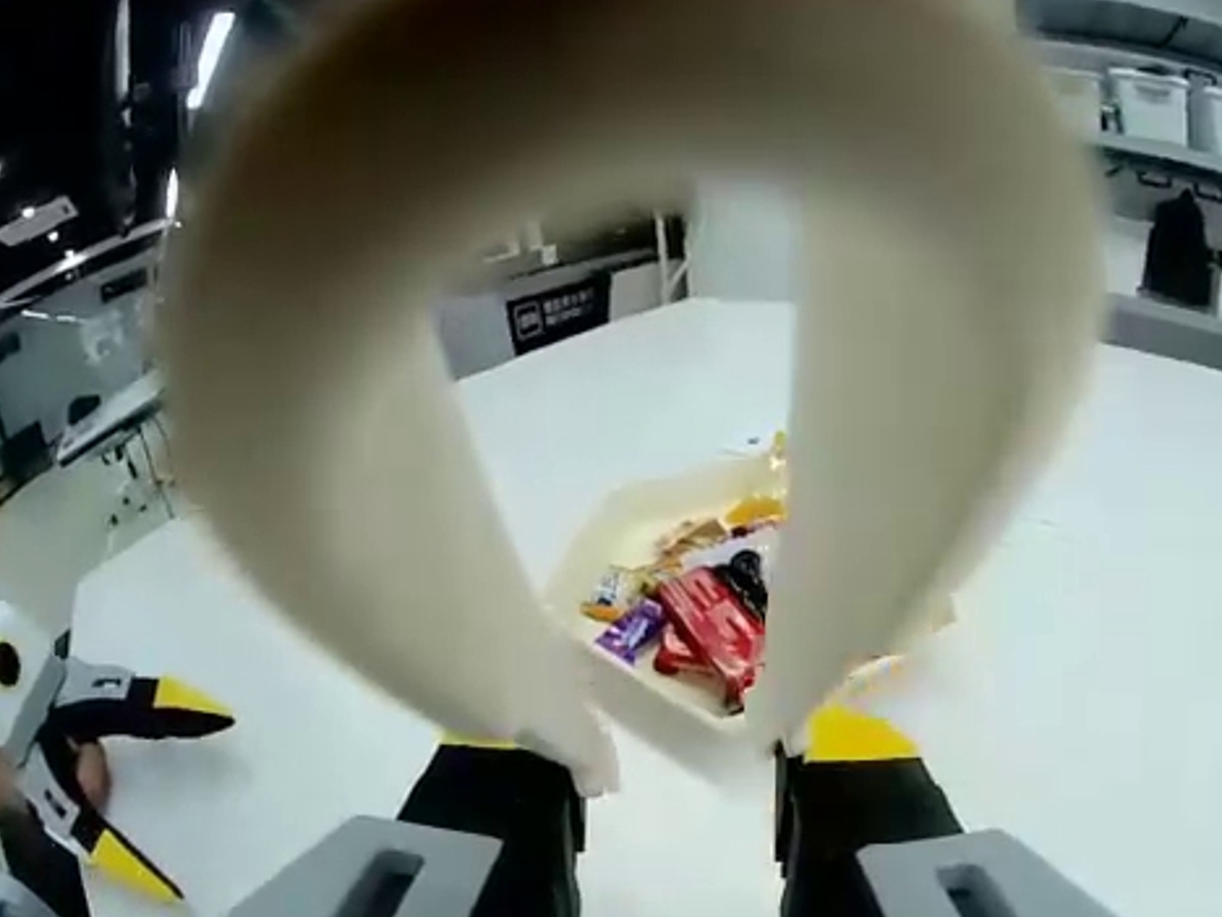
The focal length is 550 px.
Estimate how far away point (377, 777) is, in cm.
19.5
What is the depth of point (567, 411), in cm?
59.7
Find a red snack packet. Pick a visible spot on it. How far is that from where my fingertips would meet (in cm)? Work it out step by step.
Where the fingertips would meet: at (717, 677), depth ≈ 12.8 cm
Red snack packet: at (711, 623), depth ≈ 23.1 cm
Forward = object depth - fingertip depth = 23.1 - 12.8 = 10.3 cm
Right of the fingertips ≈ 0.6 cm
Down from the fingertips ≈ 1.9 cm
Distance = √(forward² + right² + down²) = √(10.3² + 0.6² + 1.9²) = 10.5 cm
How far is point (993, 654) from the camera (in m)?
0.232
